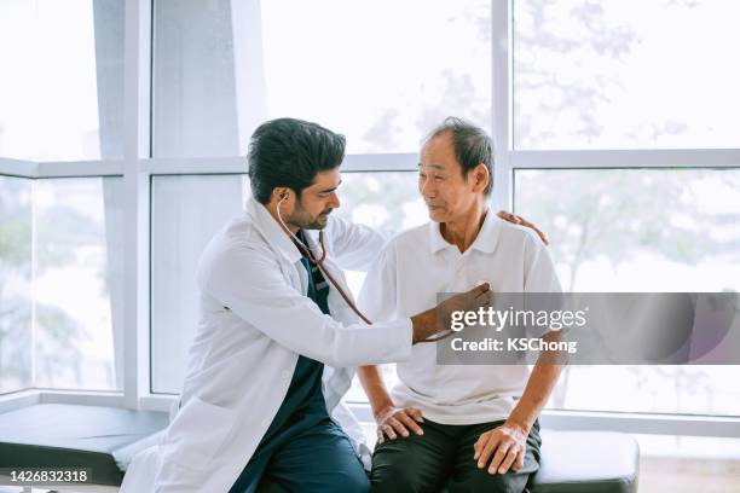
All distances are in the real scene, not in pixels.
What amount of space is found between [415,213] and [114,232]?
118 centimetres

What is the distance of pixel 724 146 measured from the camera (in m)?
2.45

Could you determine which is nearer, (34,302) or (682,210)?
(682,210)

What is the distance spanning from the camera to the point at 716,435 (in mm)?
2455

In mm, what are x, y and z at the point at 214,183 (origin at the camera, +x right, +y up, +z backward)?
(-582, 238, -2861)

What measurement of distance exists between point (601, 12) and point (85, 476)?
7.05 ft

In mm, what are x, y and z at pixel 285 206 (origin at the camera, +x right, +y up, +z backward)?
(-226, 109, -2059)

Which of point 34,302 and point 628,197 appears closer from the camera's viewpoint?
point 628,197

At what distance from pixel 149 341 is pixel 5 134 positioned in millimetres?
952

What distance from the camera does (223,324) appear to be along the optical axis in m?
2.00

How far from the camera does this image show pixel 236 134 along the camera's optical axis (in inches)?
112

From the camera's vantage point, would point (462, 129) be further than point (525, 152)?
No

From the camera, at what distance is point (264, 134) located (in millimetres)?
2023

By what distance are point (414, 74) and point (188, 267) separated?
112cm

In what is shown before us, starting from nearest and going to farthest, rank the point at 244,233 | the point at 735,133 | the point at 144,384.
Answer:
1. the point at 244,233
2. the point at 735,133
3. the point at 144,384

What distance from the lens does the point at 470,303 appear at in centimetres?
202

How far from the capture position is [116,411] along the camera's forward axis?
2.60m

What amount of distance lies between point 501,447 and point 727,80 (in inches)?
57.6

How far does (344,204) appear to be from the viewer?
2781 mm

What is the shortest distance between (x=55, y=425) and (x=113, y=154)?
1084mm

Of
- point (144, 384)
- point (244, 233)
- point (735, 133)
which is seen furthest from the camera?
point (144, 384)

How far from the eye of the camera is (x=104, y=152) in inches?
117

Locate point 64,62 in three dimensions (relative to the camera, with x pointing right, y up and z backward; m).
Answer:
(-1.19, 0.72, -2.98)
